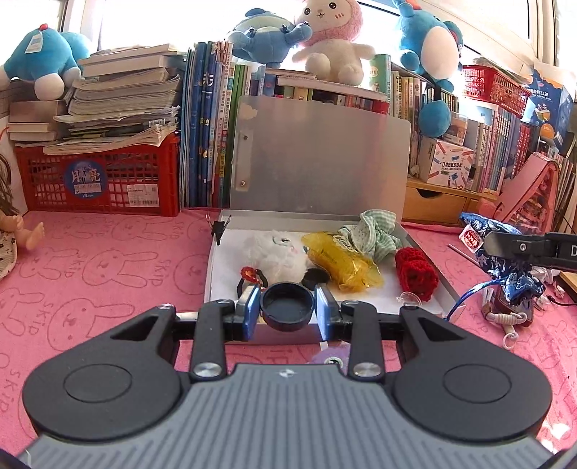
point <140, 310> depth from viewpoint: 9.8 in.
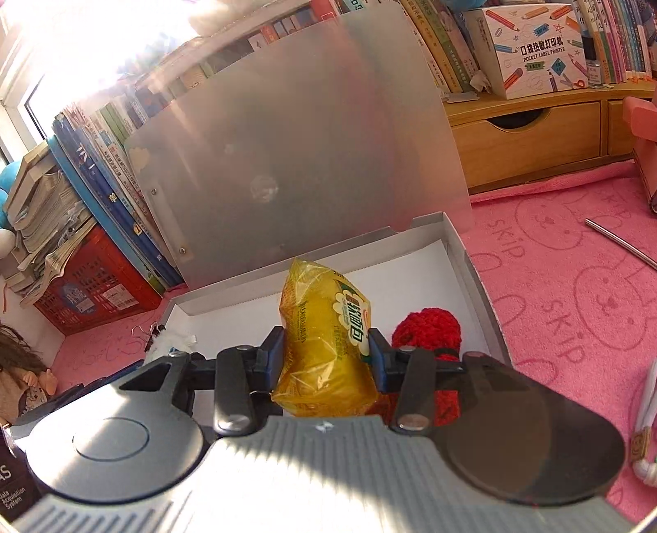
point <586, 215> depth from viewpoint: 8.0 in.
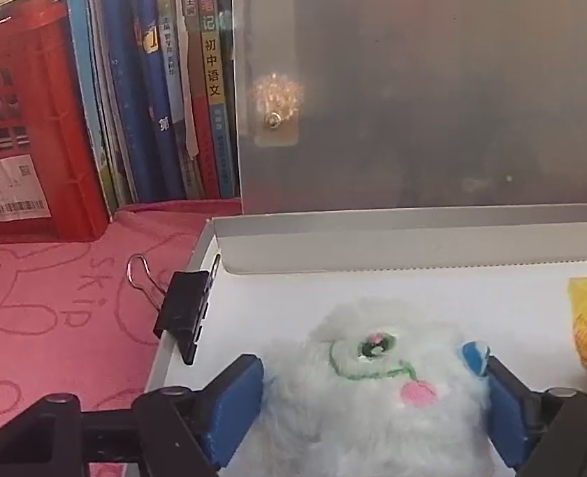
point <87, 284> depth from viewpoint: 10.3 in.
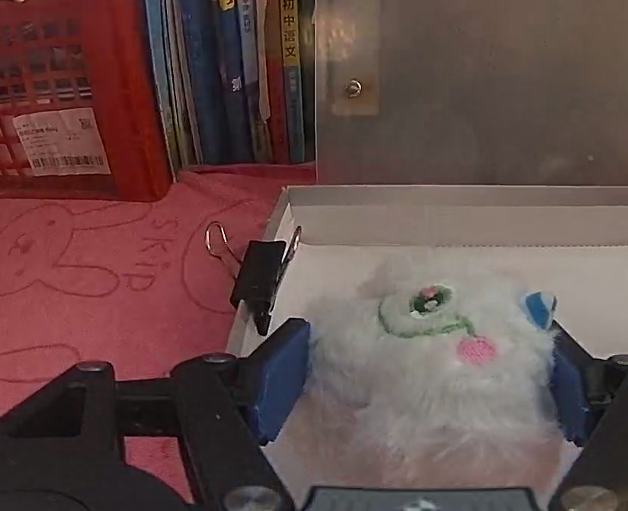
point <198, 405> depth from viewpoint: 3.5 in.
